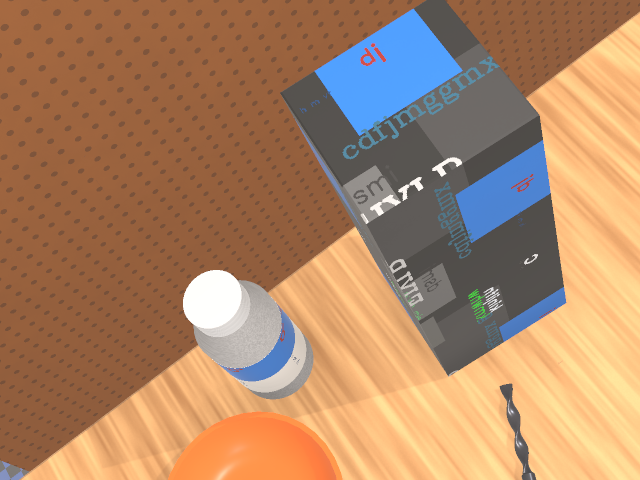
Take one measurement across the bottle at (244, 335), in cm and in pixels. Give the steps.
Actual span ~ 4.2 cm
Endpoints: (217, 363), (276, 304)
Span in pixels = sqrt((276 - 217)**2 + (363 - 304)**2) = 83 px
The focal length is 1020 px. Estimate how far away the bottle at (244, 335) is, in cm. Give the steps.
Depth = focal length * actual span / span in pixels = 1020 * 4.2 / 83 = 51.6 cm
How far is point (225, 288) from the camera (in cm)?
48.9
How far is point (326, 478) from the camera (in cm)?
53.2
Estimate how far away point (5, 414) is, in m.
1.077
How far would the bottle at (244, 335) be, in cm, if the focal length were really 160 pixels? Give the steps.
Depth = focal length * actual span / span in pixels = 160 * 4.2 / 83 = 8.1 cm
